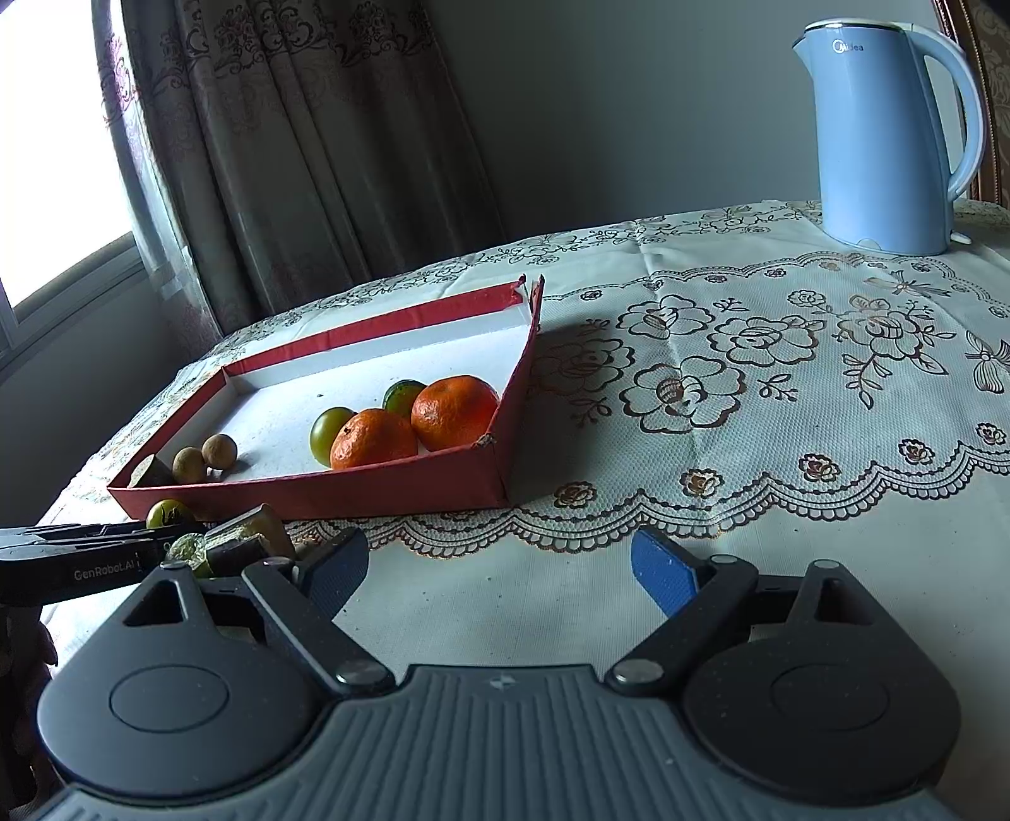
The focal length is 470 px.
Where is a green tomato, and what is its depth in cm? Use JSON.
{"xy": [324, 431], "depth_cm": 24.3}
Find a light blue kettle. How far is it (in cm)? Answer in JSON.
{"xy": [875, 195], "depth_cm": 28.9}
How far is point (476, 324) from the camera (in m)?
0.35
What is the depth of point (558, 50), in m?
0.88
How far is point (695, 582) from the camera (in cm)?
9.0
